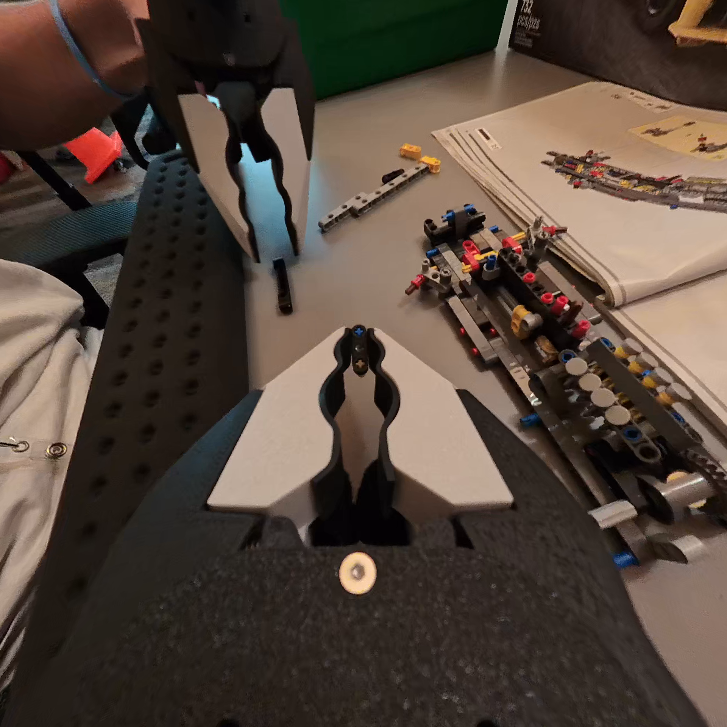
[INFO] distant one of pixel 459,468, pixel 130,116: Pixel 130,116
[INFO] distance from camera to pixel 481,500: 0.06 m
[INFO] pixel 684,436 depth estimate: 0.12 m
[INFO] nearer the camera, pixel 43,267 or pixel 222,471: Pixel 222,471
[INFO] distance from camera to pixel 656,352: 0.17 m
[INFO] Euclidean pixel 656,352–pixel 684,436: 0.07 m
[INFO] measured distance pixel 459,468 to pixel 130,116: 1.49 m
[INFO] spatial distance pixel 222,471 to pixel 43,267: 0.43 m
